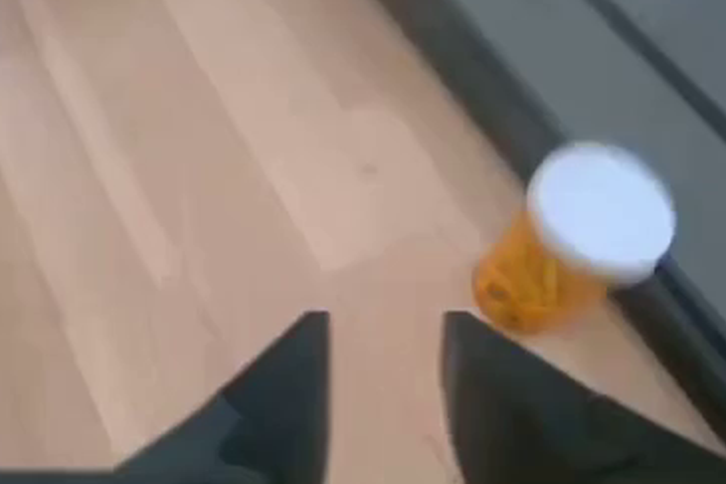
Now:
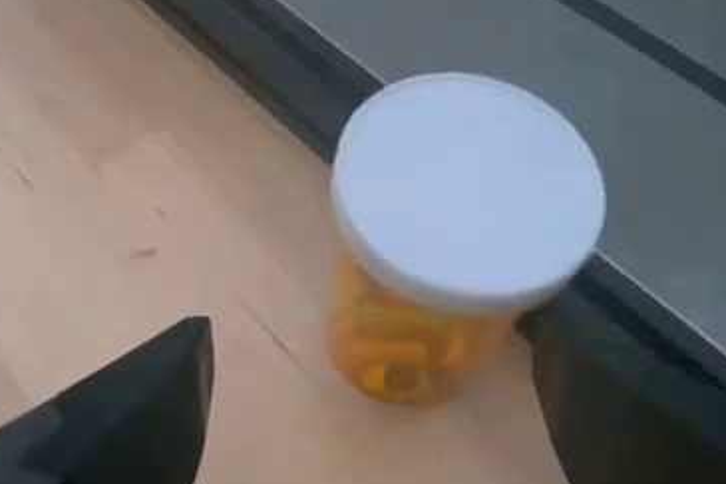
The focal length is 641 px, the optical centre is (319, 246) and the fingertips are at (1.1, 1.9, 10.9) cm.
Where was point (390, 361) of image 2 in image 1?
[513, 294]
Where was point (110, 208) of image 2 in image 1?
[353, 137]
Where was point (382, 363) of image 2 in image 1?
[506, 294]
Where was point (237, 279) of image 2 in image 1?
[431, 206]
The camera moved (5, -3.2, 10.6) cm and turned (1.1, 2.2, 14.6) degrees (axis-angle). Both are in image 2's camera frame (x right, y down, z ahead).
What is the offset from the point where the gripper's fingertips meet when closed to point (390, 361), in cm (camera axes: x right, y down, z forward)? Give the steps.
Same point in image 1: (513, 294)
Lens distortion: small
Corrected for the turn = (513, 294) rotated by (-1.1, -2.2, -14.6) degrees = (494, 259)
Disparity in x = 494 - 390 = 104 px
Pixels from centre = 494 - 319 = 175 px
Depth = (focal length × move right - pixels from centre × move ahead) / disparity = (641 × 5 - 175 × 10.6) / 104 = (3205 - 1855) / 104 = 1350 / 104 = 13.0 cm
Right of the camera = (x - centre x) × depth / focal length = (390 - 319) × 13.0 / 641 = 1.4 cm
Down from the camera = (y - centre y) × depth / focal length = (361 - 246) × 13.0 / 641 = 2.3 cm
Offset = (right, down, depth) - fingertips = (1.4, 2.3, 13.0) - (1.1, 1.9, 10.9) = (0.3, 0.4, 2.1) cm
Is that point where the fingertips would close? no
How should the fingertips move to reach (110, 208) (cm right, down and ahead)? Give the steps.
Same point in image 1: (353, 137)
Lens distortion: small
Corrected for the turn = (353, 137) rotated by (-1.1, -2.2, -14.6) degrees = (302, 148)
Disparity in x = 302 - 110 = 192 px
Pixels from centre = 302 - 319 = -17 px
Depth = (focal length × move right - pixels from centre × move ahead) / disparity = (641 × 5 - (-17) × 10.6) / 192 = (3205 - (-180.2)) / 192 = 3385.2 / 192 = 17.6 cm
Right of the camera = (x - centre x) × depth / focal length = (110 - 319) × 17.6 / 641 = -5.7 cm
Down from the camera = (y - centre y) × depth / focal length = (208 - 246) × 17.6 / 641 = -1.0 cm
Offset = (right, down, depth) - fingertips = (-5.7, -1.0, 17.6) - (1.1, 1.9, 10.9) = (-6.8, -2.9, 6.7) cm
Is that point where the fingertips would close? no
